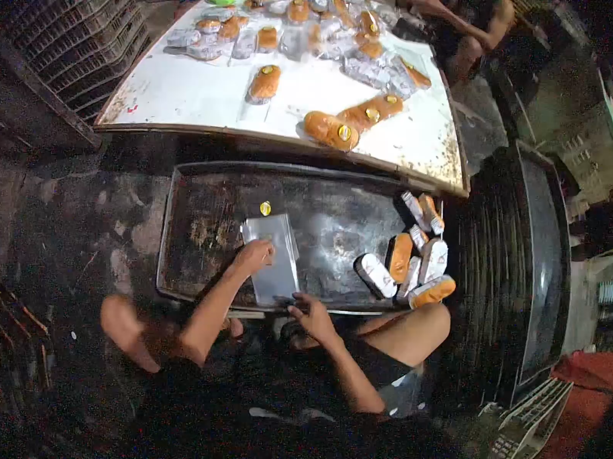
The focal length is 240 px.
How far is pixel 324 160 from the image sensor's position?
0.697 metres

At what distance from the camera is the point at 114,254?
673mm

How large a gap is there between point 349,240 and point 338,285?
13.1 cm

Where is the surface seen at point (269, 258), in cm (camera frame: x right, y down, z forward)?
(-9.4, 7.5, 59.8)

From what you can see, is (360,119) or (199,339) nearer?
(199,339)

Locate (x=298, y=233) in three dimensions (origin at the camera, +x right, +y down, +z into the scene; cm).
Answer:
(-2.3, 1.1, 64.5)

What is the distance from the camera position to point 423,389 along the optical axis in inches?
28.48

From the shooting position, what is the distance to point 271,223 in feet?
2.109

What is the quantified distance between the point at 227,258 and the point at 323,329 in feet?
1.071

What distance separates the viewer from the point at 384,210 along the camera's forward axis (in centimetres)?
69.8

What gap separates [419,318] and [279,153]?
1.979 feet

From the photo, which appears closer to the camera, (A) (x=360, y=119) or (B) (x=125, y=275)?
(A) (x=360, y=119)

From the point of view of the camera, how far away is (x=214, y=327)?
397 millimetres

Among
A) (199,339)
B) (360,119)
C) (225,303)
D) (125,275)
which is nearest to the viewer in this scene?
(199,339)

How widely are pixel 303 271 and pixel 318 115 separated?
1.322ft

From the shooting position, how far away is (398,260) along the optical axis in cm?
64.1

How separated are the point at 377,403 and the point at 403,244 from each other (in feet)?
1.460

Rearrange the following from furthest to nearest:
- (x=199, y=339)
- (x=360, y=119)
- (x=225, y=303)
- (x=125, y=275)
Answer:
1. (x=125, y=275)
2. (x=360, y=119)
3. (x=225, y=303)
4. (x=199, y=339)

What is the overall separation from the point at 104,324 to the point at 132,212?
55.9cm

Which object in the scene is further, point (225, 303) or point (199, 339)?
point (225, 303)

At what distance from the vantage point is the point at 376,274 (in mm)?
613

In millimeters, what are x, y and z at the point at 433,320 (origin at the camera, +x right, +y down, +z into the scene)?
(316, 220, 491)

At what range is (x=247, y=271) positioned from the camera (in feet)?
1.750
